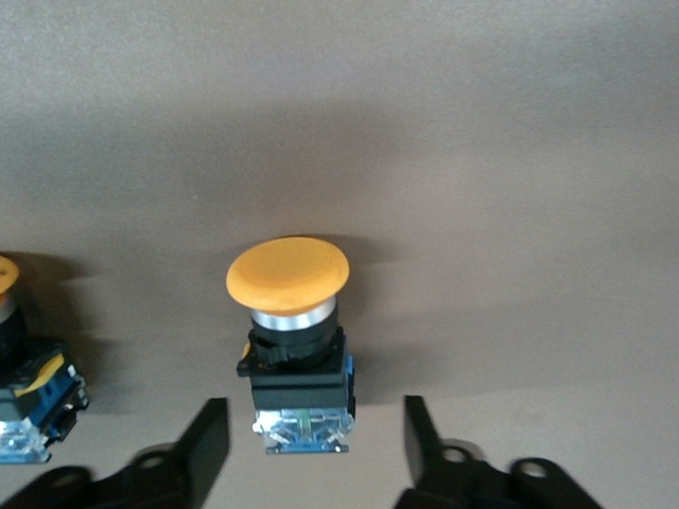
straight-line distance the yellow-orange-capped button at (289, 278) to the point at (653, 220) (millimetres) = 126
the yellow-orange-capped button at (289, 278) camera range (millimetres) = 125
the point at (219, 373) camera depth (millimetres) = 172
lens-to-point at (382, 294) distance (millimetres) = 155
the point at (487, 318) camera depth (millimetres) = 159
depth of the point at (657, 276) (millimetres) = 150
